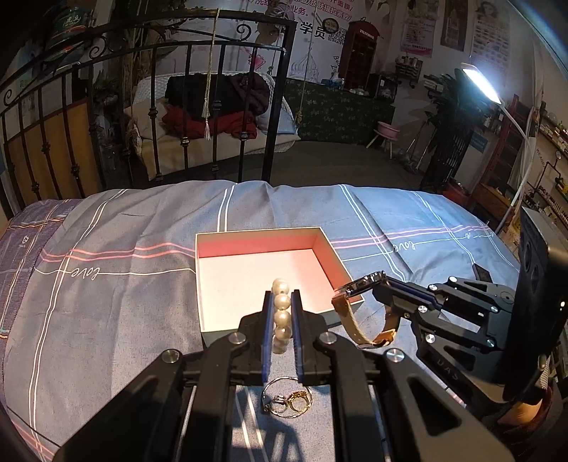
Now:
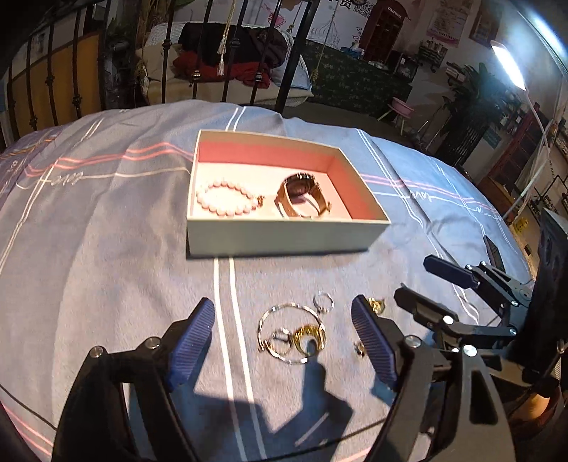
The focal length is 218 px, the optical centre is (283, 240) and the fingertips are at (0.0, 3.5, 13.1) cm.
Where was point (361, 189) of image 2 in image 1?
[339, 268]
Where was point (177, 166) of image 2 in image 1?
[182, 266]
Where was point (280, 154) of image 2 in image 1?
[269, 242]
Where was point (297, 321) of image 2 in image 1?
[290, 389]
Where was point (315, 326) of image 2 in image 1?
[304, 391]
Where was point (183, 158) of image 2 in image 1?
[186, 256]
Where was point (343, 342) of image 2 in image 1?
[326, 400]
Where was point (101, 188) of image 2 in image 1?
[120, 286]
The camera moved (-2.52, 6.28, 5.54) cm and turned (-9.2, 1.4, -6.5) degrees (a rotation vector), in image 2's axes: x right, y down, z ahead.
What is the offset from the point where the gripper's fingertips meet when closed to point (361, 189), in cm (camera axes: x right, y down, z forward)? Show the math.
In image 1: (339, 268)
Lens distortion: too large to triangulate
Depth ~ 25.1 cm
Right of the camera ~ 9.6 cm
Down from the camera ~ -6.3 cm
Offset = (right, down, depth) - fingertips = (9.6, -6.3, 25.1) - (0.0, 3.5, 13.1) = (9.6, -9.8, 12.0) cm
Between the fingers? no
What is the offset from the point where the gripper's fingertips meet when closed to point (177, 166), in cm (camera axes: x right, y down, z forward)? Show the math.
In image 1: (182, 266)
Lens distortion: too large to triangulate
Depth ~ 22.9 cm
Right of the camera ~ -12.7 cm
Down from the camera ~ -9.0 cm
Offset = (right, down, depth) - fingertips = (-12.7, -9.0, 22.9) - (0.0, 3.5, 13.1) = (-12.7, -12.5, 9.8) cm
Between the fingers? no
